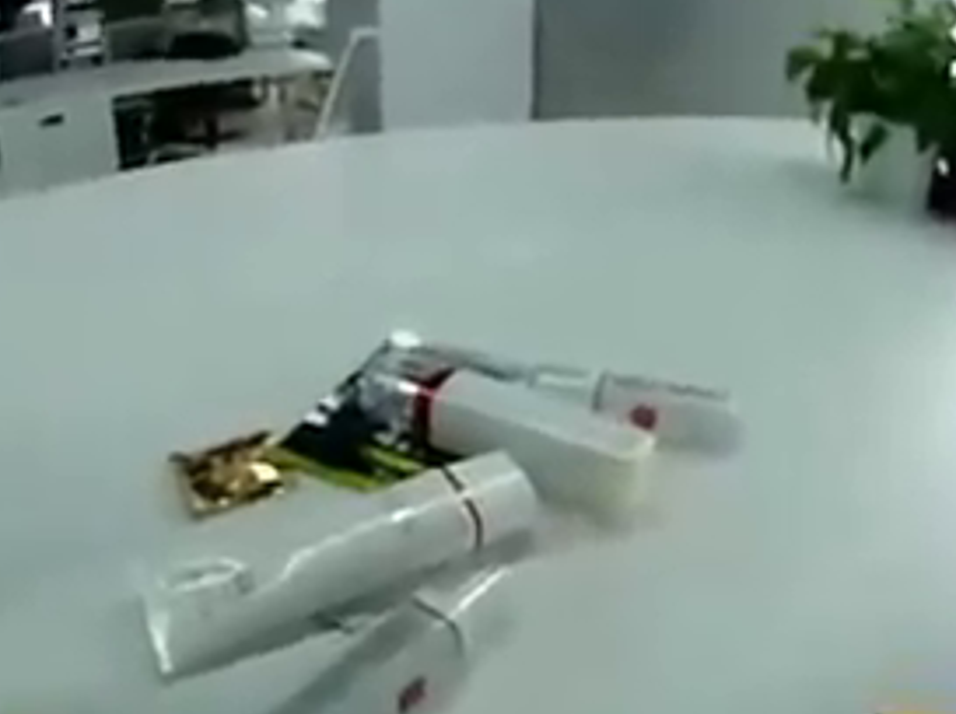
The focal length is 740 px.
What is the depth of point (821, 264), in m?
0.709
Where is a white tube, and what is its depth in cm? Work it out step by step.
Location: (281, 568)
Endpoints: (149, 615), (531, 488)
Size in pixels = sqrt((531 - 149)**2 + (615 - 488)**2) = 403 px
Real size ~ 19.2 cm
Depth = focal length * real size / size in pixels = 740 * 19.2 / 403 = 35.3 cm
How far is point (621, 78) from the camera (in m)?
3.307
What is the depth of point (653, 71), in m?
3.133
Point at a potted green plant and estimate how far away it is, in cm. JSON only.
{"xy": [905, 96], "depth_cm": 84.8}
